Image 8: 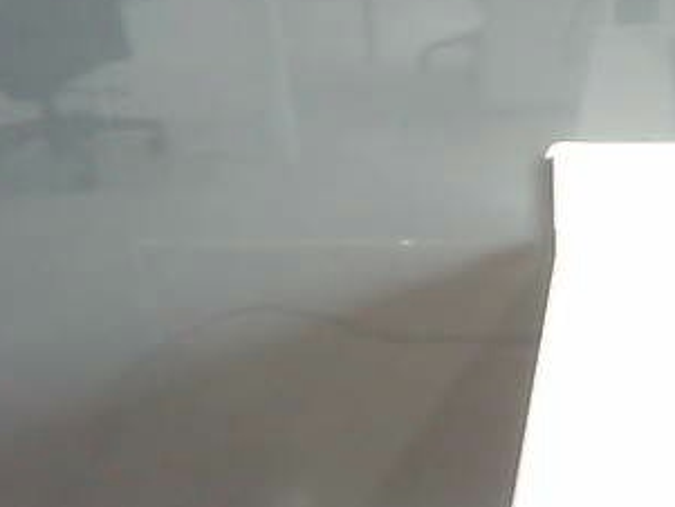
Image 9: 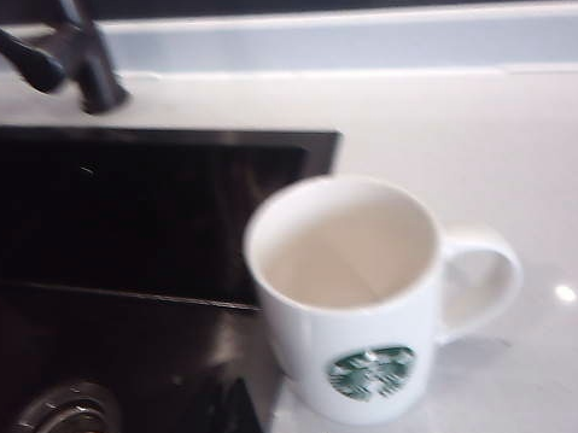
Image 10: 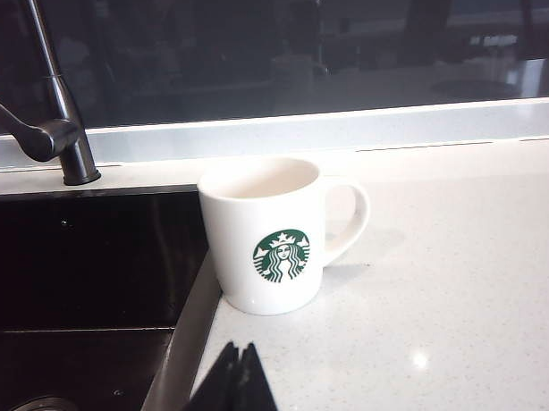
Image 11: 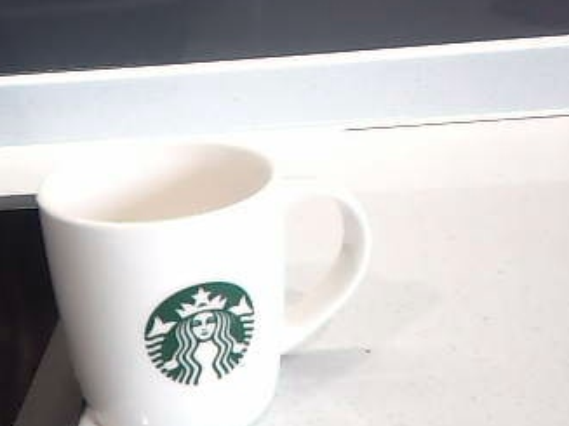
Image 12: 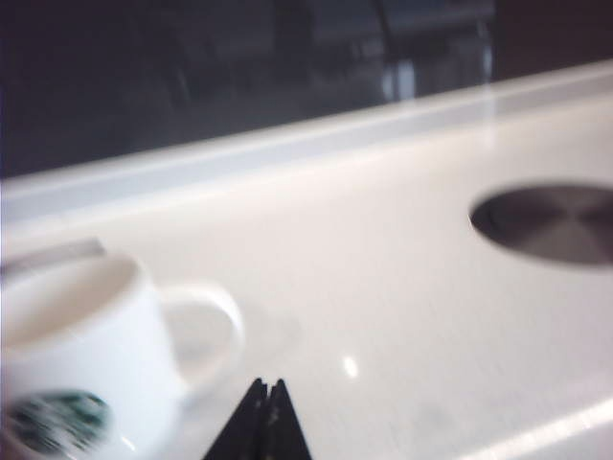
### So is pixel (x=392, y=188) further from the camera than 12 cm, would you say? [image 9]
Yes

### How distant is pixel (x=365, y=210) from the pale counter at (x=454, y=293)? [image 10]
8.4 cm

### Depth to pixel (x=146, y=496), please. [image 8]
79.4 cm

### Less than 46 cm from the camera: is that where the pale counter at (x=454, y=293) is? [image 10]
Yes

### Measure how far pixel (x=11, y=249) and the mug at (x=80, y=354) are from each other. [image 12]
40.2 cm

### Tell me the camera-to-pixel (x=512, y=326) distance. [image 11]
34.7 cm

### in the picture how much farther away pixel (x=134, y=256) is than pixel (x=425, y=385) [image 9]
28.9 cm

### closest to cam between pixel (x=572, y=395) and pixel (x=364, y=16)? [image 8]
Pixel (x=572, y=395)

